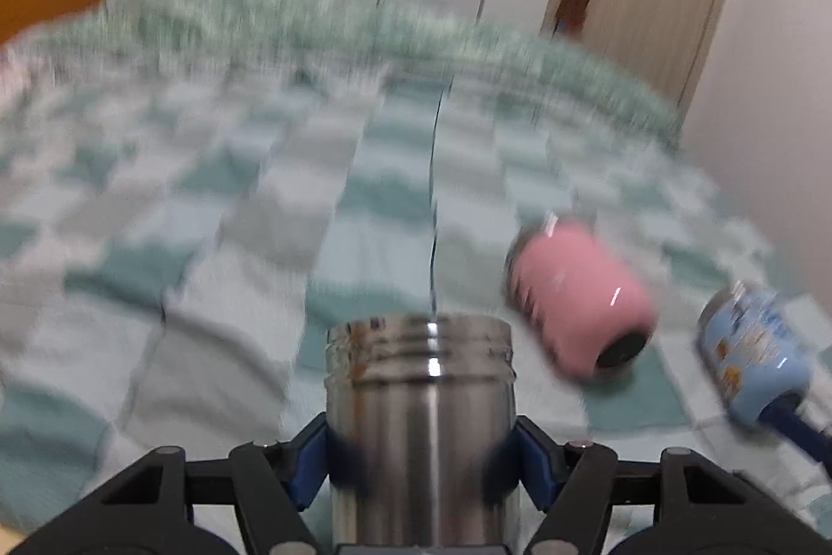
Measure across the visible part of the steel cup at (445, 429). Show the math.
Real span ≈ 5.0 cm
Endpoints: (330, 431), (512, 428)
Span in the image = sqrt((512 - 330)^2 + (431 - 428)^2) = 182 px
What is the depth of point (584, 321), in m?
0.276
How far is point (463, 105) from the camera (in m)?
0.788
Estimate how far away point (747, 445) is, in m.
0.280
